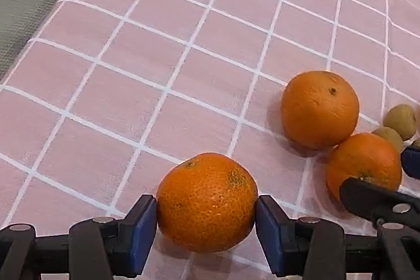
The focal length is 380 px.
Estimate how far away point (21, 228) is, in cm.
9.2
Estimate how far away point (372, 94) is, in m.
0.254
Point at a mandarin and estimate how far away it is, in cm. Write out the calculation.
Pixel: (207, 201)
Endpoints: (202, 153), (211, 253)
Apparent size = √((211 − 202)² + (253 − 153)²) = 100 px
Real size ≈ 4.0 cm
Distance from the camera = focal length × real size / apparent size = 380 × 4.0 / 100 = 15.2 cm
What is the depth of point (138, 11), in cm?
24.6
